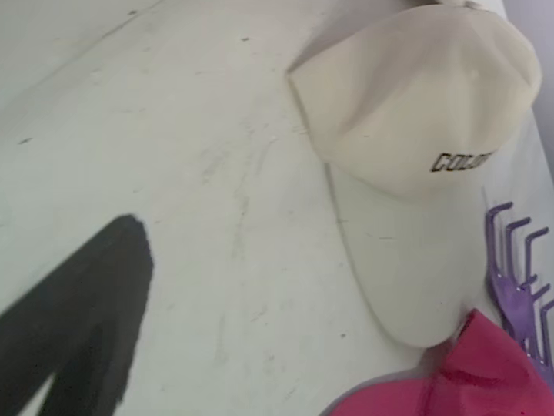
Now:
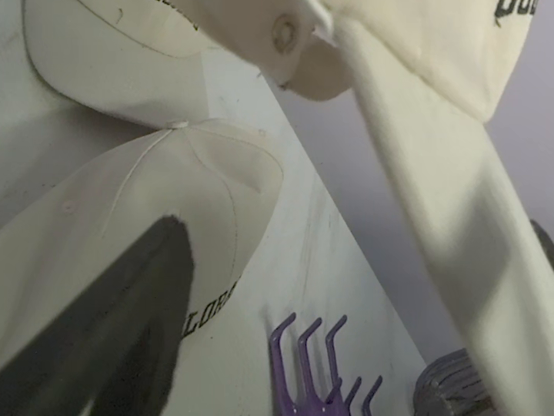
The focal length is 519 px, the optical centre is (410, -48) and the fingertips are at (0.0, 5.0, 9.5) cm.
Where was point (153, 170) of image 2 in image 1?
[462, 31]
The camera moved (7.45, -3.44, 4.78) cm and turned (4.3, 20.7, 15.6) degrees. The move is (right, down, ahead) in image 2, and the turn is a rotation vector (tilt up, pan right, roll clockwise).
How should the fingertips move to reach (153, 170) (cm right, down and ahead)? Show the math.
Same point in image 1: (462, 31)
Lens distortion: small
Without the rotation = (462, 31) rotated by (-4.3, -20.7, -15.6) degrees = (299, 82)
Shift in x = 299 - 153 = 146 px
Pixels from centre = 299 - 410 = -111 px
Depth = (focal length * move right - pixels from centre * move ahead) / shift = (519 * 7.45 - (-111) * 4.78) / 146 = (3866.55 - (-530.58)) / 146 = 4397.13 / 146 = 30.1 cm
Right of the camera ~ -15.0 cm
Down from the camera ~ 11.9 cm
From the fingertips = (right, down, depth) - fingertips = (-15.0, 11.9, 30.1) - (0.0, 5.0, 9.5) = (-15.0, 6.9, 20.6) cm
Is that point where the fingertips would close? no
